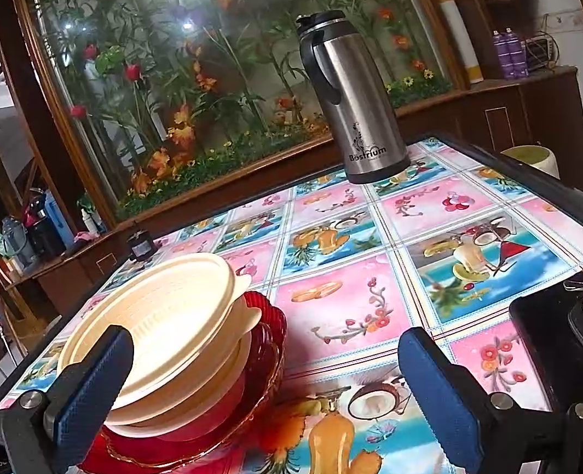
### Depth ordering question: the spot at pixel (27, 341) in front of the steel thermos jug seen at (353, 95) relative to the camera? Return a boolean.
false

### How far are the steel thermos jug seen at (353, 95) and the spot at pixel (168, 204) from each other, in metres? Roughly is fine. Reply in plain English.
Straight-line distance, the steel thermos jug seen at (353, 95) to the spot at pixel (168, 204): 1.15 metres.

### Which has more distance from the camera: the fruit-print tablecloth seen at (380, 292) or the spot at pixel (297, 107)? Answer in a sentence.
Of the spot at pixel (297, 107) and the fruit-print tablecloth seen at (380, 292), the one with the larger depth is the spot at pixel (297, 107).

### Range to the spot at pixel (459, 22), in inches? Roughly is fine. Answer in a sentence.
Relative to the camera, the spot at pixel (459, 22) sits at a depth of 47 inches.

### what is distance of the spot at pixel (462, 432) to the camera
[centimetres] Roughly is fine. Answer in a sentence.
The spot at pixel (462, 432) sits 7 centimetres from the camera.

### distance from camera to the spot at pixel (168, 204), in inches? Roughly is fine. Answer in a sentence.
The spot at pixel (168, 204) sits 57 inches from the camera.

